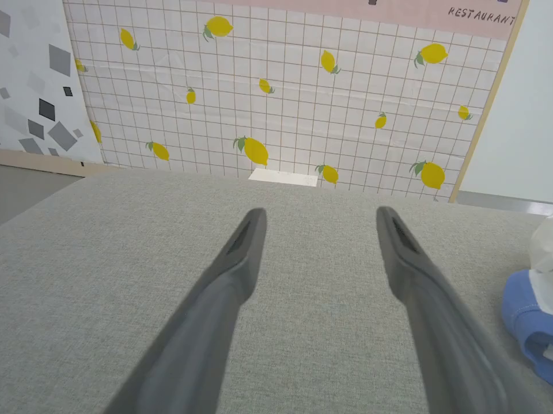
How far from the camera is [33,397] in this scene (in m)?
0.20

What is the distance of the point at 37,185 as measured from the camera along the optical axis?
1162 mm

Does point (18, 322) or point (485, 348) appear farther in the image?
point (18, 322)

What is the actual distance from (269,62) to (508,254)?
76.9cm

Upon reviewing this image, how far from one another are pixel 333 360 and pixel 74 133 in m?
1.24

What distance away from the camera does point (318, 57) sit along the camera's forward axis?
31.10 inches

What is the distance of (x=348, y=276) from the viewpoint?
0.917 ft

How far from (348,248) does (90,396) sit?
24.9 cm

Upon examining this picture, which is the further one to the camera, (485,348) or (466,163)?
(466,163)

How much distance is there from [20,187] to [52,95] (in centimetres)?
39.5

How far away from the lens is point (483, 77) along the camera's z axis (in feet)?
2.35

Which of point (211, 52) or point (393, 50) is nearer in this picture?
point (393, 50)

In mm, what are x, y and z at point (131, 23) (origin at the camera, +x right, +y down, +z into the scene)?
(-425, -539, 847)

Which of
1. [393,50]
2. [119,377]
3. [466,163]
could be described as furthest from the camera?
[466,163]

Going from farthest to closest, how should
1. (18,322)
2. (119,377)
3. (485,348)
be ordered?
(18,322), (119,377), (485,348)

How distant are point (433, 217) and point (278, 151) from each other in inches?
26.06

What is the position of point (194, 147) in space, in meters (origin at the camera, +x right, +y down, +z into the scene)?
(-0.287, -0.212, 1.030)

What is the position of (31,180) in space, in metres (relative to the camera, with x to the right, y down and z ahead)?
(-0.961, -0.104, 1.188)

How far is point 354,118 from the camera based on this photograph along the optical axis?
856mm

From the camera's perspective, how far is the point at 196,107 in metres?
0.95

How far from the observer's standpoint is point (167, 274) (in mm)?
287

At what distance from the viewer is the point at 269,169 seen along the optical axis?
1015 mm

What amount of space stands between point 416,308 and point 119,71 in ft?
3.64
